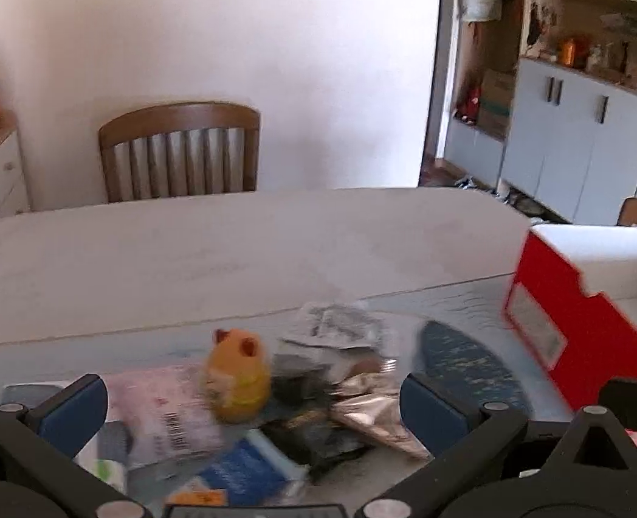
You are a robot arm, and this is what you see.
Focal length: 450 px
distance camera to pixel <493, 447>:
79 millimeters.
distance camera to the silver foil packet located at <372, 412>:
303 millimeters.
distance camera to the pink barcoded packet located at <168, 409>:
290 millimeters.
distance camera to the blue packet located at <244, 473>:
270 millimeters.
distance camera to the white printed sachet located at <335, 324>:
428 millimeters.
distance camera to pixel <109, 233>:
561 millimeters.
